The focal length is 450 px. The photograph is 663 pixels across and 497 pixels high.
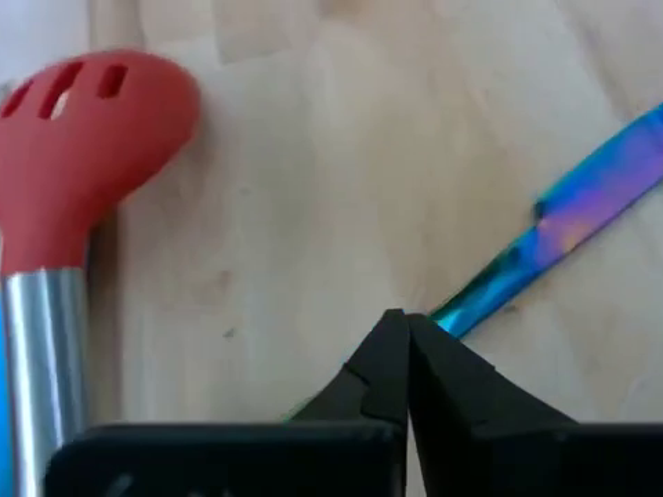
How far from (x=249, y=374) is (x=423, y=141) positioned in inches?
3.92

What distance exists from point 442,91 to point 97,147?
0.118m

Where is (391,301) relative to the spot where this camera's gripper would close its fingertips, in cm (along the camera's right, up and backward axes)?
(0.1, 0.4, -3.1)

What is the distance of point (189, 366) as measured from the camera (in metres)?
0.142

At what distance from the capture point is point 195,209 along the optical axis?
164 mm

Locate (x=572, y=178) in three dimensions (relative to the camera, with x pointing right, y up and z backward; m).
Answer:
(0.081, 0.024, -0.145)

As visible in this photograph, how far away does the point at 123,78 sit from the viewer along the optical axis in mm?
147

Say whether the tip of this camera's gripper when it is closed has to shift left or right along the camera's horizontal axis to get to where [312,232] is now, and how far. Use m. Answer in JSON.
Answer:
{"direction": "left", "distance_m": 0.024}

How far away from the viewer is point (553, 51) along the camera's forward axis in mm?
167

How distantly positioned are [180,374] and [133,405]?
16 mm

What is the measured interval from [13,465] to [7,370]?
22mm

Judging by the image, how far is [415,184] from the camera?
154mm

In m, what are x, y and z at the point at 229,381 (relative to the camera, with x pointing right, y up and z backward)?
(-0.031, -0.041, -0.138)

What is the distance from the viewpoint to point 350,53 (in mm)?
182

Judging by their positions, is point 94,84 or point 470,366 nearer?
point 470,366

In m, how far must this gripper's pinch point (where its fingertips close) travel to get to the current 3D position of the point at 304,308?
0.044

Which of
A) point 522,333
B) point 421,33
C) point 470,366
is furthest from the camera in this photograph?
point 421,33

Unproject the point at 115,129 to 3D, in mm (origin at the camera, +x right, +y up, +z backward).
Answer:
(-61, 34, -132)

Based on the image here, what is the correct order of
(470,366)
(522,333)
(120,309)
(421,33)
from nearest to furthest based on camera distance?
(470,366)
(522,333)
(120,309)
(421,33)

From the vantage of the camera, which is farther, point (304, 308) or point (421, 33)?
point (421, 33)

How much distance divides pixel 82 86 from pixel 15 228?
48 mm

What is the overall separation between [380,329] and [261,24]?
0.158m

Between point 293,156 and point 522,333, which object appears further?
point 293,156

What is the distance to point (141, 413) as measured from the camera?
0.453 ft

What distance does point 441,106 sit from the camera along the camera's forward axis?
165 mm

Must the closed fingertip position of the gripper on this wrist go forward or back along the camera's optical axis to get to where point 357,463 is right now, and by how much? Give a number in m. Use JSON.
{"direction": "back", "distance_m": 0.073}

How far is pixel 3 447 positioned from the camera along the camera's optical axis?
116 mm
